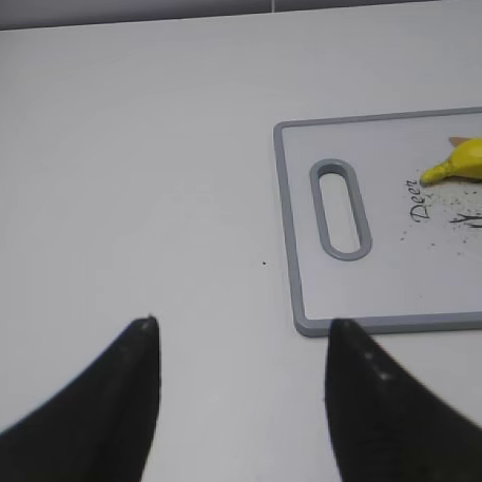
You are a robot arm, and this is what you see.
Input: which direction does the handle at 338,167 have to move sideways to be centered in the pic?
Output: Left
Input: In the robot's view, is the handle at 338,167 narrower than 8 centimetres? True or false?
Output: True
